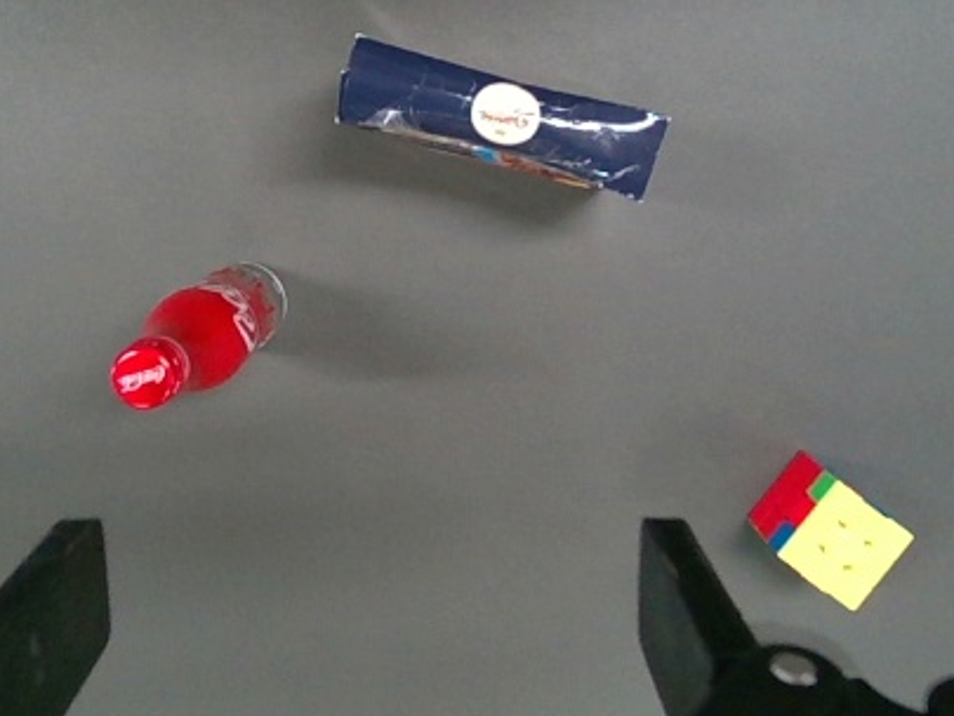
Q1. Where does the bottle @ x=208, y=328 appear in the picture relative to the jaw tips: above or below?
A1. above

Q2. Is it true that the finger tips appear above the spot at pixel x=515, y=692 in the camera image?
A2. yes

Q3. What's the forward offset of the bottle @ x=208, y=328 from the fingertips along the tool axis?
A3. 0.278 meters

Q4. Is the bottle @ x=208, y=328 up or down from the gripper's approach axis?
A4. down

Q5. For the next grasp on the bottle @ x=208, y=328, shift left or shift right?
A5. left

